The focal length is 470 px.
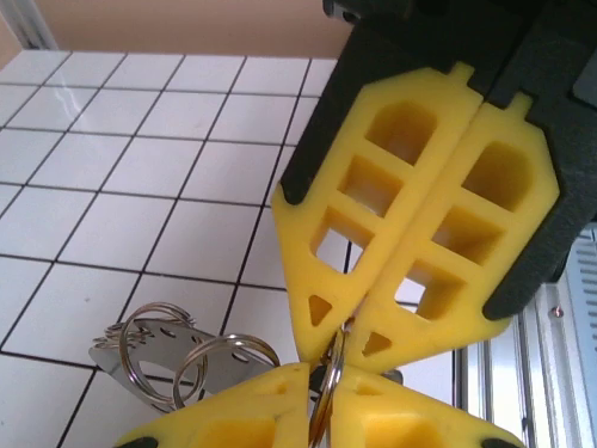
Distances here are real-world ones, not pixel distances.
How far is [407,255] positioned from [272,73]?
0.630 meters

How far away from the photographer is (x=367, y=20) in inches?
3.38

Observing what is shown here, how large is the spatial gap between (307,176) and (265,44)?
0.722 metres

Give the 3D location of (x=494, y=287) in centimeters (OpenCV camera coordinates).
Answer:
(3.7, 1.2, 8.9)

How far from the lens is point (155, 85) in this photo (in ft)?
2.255

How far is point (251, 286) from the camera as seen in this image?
1.477ft

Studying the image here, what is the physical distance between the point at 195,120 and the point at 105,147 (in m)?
0.118

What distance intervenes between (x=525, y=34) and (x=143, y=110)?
0.632 meters

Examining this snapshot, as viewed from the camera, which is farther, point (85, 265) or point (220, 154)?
point (220, 154)

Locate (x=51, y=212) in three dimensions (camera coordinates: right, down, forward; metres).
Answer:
(-0.280, -0.014, 0.541)

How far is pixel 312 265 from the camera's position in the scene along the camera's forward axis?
9.4 centimetres

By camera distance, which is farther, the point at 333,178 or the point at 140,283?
the point at 140,283

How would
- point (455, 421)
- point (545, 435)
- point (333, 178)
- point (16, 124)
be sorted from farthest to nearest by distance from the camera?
point (16, 124) → point (545, 435) → point (333, 178) → point (455, 421)

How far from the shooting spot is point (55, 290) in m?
0.470

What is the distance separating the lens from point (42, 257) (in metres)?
0.499

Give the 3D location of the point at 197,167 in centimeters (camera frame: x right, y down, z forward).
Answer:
(-12.0, -6.7, 56.5)

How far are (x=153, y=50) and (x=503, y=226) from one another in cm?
83.2

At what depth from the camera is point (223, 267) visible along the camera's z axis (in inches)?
18.42

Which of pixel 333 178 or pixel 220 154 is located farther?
pixel 220 154

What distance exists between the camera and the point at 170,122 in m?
0.627

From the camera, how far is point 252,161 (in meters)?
0.561

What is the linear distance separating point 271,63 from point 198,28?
0.531 feet

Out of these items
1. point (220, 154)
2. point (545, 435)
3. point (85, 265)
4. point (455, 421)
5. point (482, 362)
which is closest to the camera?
point (455, 421)
